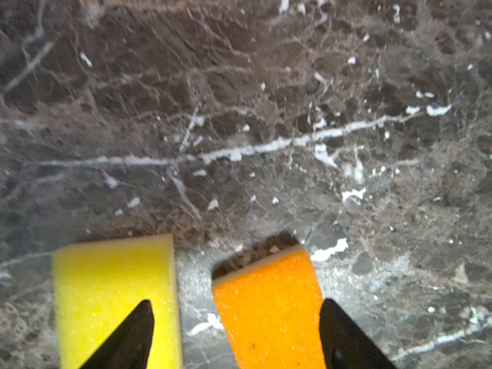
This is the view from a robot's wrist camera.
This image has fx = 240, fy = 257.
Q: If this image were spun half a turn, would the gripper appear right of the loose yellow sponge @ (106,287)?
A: No.
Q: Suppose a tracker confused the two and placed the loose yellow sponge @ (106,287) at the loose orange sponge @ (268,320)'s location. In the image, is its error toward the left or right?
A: Right.
